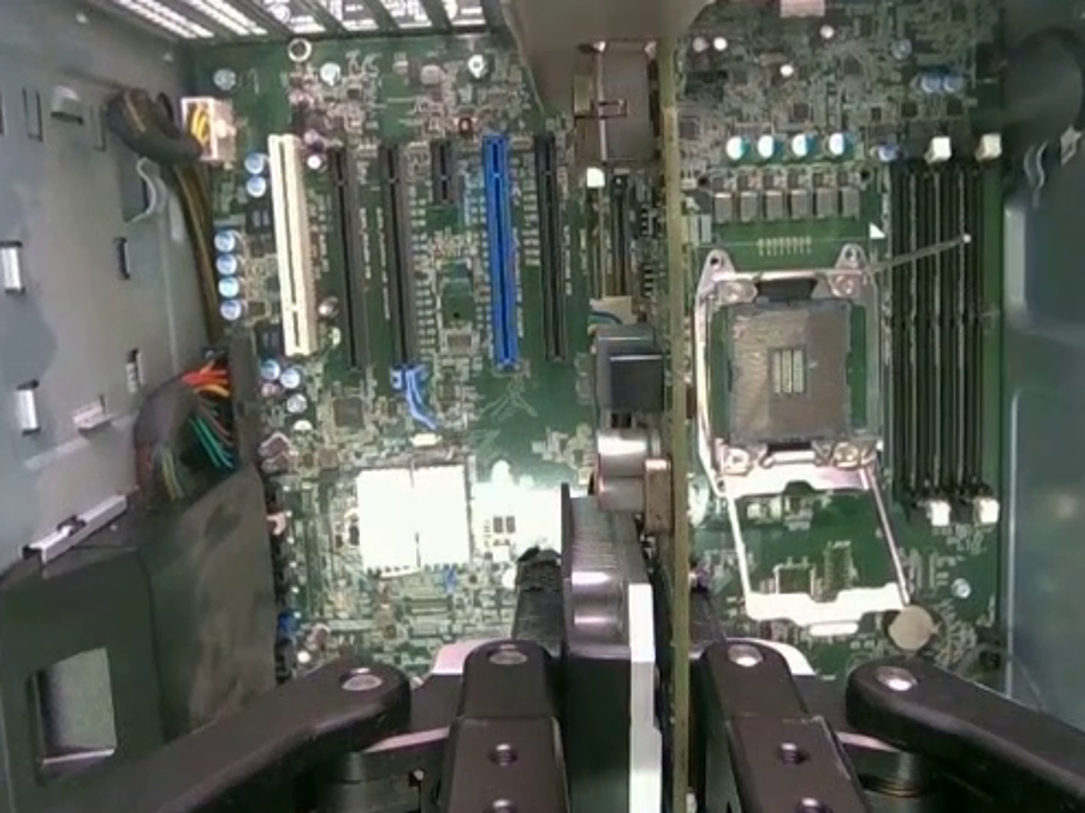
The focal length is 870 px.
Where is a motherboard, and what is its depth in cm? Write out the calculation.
Pixel: (430, 268)
Edges: (259, 374), (996, 303)
Size in the image = √((996 - 259)² + (374 - 303)²) = 740 px
Real size ≈ 30.4 cm
Depth = focal length · real size / size in the image = 870 · 30.4 / 740 = 35.7 cm
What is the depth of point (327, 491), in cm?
35.9
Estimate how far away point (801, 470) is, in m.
0.35
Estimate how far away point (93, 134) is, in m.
0.28
